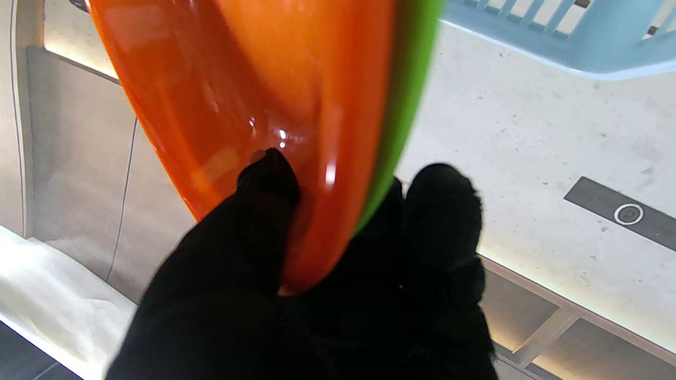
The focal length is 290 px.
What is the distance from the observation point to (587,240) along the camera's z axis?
1.295ft

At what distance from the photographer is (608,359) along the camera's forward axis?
436 mm

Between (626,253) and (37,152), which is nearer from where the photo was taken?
(626,253)

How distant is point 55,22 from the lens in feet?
1.640

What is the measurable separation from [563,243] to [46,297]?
1.092 meters

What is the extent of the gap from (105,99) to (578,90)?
0.748 meters

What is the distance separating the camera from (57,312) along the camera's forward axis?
0.707 m

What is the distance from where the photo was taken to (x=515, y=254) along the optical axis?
432mm

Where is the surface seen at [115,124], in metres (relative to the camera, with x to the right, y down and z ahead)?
(-0.397, -0.139, 0.552)

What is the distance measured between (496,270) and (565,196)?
0.143 metres

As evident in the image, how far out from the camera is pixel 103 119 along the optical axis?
1.815 ft

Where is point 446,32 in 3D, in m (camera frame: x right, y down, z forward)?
(0.163, -0.215, 0.376)

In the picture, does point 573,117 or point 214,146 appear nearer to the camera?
point 214,146

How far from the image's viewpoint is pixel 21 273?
0.719m

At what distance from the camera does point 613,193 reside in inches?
14.49

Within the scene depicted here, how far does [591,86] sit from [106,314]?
0.983m

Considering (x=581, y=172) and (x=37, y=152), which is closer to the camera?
(x=581, y=172)

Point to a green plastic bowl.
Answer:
(409, 89)
